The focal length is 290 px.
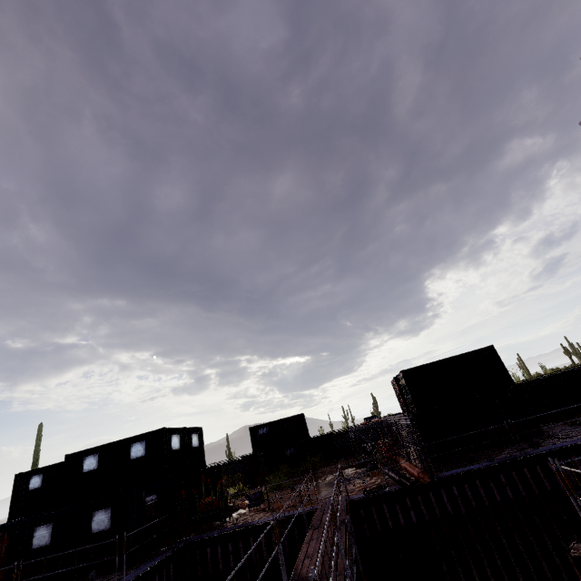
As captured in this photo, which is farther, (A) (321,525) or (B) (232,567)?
(B) (232,567)

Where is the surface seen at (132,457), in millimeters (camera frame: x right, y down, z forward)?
(-8683, 9234, 16016)

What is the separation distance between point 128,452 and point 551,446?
20967 mm

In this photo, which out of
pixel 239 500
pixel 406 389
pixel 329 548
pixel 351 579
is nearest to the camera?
pixel 351 579

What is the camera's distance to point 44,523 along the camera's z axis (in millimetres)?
13109

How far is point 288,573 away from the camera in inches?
478

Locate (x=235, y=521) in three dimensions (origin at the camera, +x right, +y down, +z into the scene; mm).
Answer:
(-2764, 11625, 14617)

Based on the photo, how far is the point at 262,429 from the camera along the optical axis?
31.3 meters

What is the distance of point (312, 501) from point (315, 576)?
12.9 meters

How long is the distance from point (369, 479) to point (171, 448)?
1119 centimetres

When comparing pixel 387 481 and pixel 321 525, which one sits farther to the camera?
pixel 387 481

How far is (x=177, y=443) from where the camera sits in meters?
17.3

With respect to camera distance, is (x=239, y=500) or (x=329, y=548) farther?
(x=239, y=500)

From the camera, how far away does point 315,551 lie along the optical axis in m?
8.25

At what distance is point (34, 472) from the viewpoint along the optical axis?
19.1 metres

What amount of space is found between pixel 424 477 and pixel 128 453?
15.3 m

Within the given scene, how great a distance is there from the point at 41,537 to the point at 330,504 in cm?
1453

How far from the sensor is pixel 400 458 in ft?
55.7

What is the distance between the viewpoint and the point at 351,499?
511 inches

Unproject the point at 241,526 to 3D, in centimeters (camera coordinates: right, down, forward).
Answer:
(-222, 1083, 1330)

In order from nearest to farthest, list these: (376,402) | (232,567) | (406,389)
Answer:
(232,567) < (406,389) < (376,402)

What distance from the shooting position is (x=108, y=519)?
1273 centimetres

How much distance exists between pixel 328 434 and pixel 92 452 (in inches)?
835
